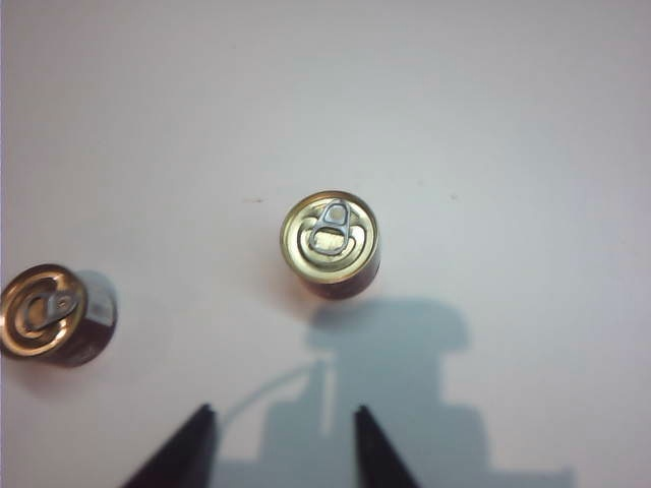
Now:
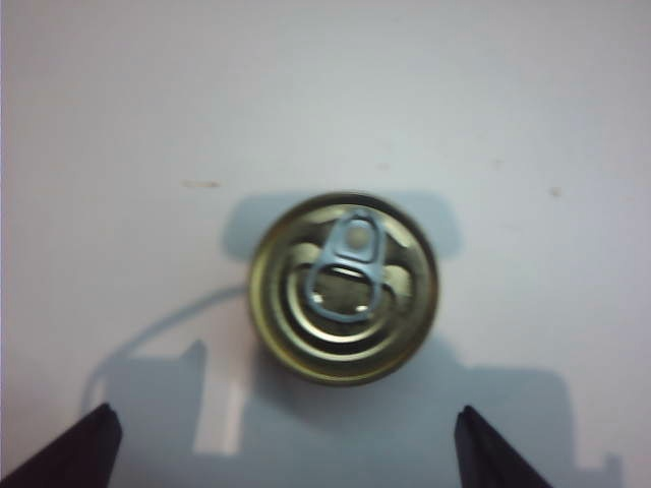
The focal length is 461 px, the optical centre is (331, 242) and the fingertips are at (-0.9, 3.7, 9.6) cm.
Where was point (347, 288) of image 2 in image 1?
[332, 238]
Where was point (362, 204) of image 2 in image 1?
[339, 198]
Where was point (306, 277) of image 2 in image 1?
[310, 233]
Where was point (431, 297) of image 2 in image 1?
[373, 239]
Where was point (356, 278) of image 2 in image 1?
[336, 232]
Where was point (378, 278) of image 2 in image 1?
[347, 232]
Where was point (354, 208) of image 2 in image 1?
[335, 200]
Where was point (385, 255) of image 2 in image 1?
[350, 221]
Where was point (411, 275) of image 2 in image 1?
[364, 230]
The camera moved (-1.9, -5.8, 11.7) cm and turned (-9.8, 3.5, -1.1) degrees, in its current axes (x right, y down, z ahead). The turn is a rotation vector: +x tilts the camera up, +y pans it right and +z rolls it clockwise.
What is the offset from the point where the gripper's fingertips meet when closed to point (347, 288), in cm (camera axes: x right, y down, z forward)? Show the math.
Match in image 1: (332, 238)
Lens distortion: small
Without the rotation = (332, 238) rotated by (9.8, -3.5, 1.1) degrees = (304, 158)
Disparity in y = 158 − 288 = -130 px
Pixels from centre = 158 − 242 = -84 px
Depth = (focal length × move down − pixels from centre × move ahead) / disparity = (461 × (-5.8) − (-84) × 11.7) / (-130) = (-2673.8 − (-982.8)) / (-130) = -1691 / (-130) = 13.0 cm
Right of the camera = (x − centre x) × depth / focal length = (347 − 331) × 13.0 / 461 = 0.5 cm
Down from the camera = (y − centre y) × depth / focal length = (288 − 242) × 13.0 / 461 = 1.3 cm
From the fingertips = (right, down, depth) − fingertips = (0.5, 1.3, 13.0) − (-0.9, 3.7, 9.6) = (1.4, -2.4, 3.4) cm
Between the fingers? no
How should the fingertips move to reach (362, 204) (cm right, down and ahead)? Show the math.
Match in image 1: (339, 198)
Lens distortion: small
Without the rotation = (339, 198) rotated by (9.8, -3.5, 1.1) degrees = (312, 116)
Disparity in y = 116 − 204 = -88 px
Pixels from centre = 116 − 242 = -126 px
Depth = (focal length × move down − pixels from centre × move ahead) / disparity = (461 × (-5.8) − (-126) × 11.7) / (-88) = (-2673.8 − (-1474.2)) / (-88) = -1199.6 / (-88) = 13.6 cm
Right of the camera = (x − centre x) × depth / focal length = (362 − 331) × 13.6 / 461 = 0.9 cm
Down from the camera = (y − centre y) × depth / focal length = (204 − 242) × 13.6 / 461 = -1.1 cm
From the fingertips = (right, down, depth) − fingertips = (0.9, -1.1, 13.6) − (-0.9, 3.7, 9.6) = (1.8, -4.8, 4.0) cm
Between the fingers? no
